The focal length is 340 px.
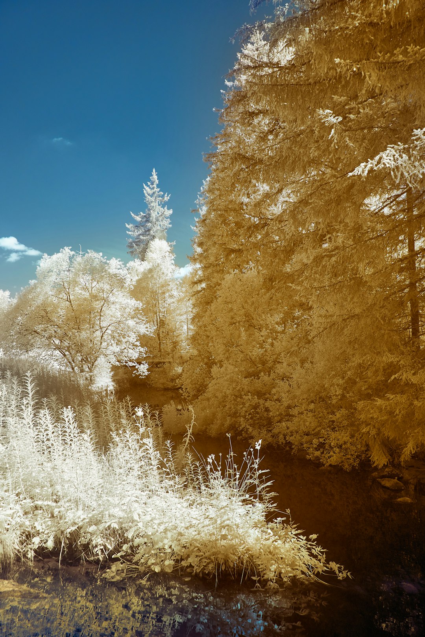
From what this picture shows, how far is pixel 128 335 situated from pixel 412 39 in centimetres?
1239

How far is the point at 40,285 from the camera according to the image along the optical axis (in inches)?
498

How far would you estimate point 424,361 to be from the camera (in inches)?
177

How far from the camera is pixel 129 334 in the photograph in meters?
14.0

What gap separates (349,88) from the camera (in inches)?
159

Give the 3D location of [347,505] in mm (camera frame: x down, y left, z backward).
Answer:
(2767, -1993, -5051)

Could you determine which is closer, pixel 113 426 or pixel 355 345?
pixel 355 345

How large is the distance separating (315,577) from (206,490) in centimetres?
164

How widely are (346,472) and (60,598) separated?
5123 mm

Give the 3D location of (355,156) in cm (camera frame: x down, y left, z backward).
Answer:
(-204, -179, -429)

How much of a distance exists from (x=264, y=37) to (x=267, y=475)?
22.2ft

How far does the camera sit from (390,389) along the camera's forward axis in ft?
16.9

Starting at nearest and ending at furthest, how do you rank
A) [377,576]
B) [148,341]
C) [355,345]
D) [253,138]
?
[377,576], [355,345], [253,138], [148,341]

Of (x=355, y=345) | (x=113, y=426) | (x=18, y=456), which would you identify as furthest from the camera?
(x=113, y=426)

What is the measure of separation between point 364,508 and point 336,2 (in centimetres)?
628

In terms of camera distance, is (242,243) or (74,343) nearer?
(242,243)

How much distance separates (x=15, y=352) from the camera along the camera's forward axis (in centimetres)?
1255

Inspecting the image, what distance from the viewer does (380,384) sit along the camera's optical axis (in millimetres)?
5445

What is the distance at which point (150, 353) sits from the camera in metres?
18.3

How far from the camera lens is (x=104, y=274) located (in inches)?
539

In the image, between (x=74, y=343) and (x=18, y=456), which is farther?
(x=74, y=343)

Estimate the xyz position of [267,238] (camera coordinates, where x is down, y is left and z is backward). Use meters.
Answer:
(-1.68, -1.16, -7.18)

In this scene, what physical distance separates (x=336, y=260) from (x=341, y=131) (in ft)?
5.07
